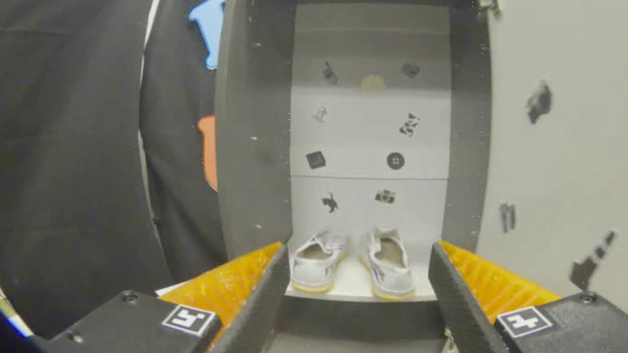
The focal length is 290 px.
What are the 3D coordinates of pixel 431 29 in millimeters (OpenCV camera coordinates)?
(252, -366, 521)

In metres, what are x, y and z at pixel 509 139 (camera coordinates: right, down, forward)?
(0.252, -0.047, 0.314)

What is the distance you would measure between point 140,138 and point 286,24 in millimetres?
747

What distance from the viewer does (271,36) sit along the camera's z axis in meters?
0.498

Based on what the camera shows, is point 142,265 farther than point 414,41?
Yes

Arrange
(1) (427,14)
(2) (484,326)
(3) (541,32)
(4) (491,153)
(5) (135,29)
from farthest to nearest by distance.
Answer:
1. (5) (135,29)
2. (1) (427,14)
3. (4) (491,153)
4. (3) (541,32)
5. (2) (484,326)

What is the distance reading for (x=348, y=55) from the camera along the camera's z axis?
1.875 feet

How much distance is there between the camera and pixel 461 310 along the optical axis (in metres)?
0.097

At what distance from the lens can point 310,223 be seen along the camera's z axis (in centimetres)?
66.6

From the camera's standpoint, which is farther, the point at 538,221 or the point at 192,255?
the point at 192,255

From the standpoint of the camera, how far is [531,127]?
10.17 inches

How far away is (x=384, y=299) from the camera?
42.7 centimetres

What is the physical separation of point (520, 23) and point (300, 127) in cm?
48.3

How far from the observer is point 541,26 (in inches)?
7.88

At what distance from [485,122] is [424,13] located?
0.349 metres

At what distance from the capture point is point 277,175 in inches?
23.22

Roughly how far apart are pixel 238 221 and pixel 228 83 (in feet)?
0.805
